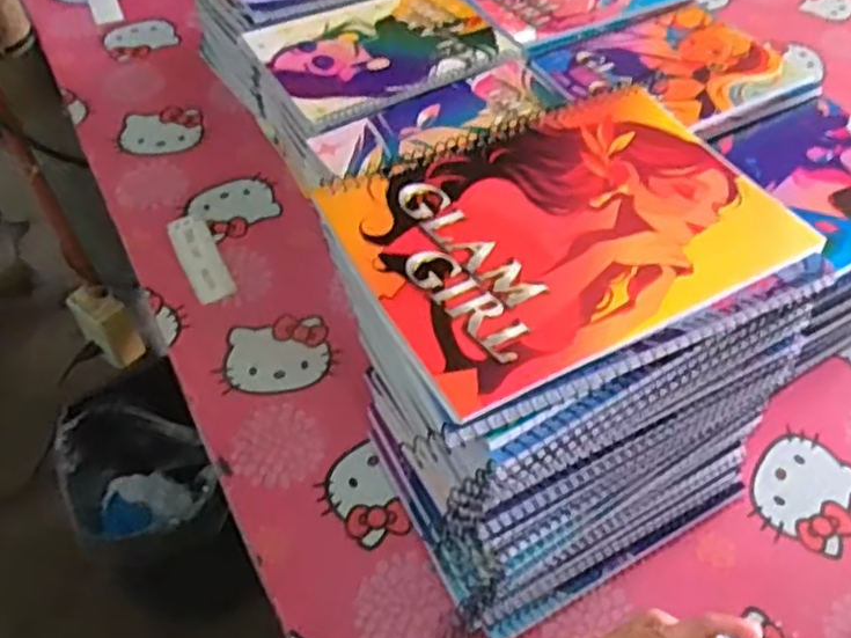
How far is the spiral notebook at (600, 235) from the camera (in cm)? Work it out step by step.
Edge pixels: (315, 194), (822, 244)
True size ≈ 24.4 cm
Size in the image = √((822 - 315)² + (244 - 194)²) = 509 px
Focal length ≈ 780 px
Distance = focal length × true size / size in the image = 780 × 24.4 / 509 = 37.4 cm
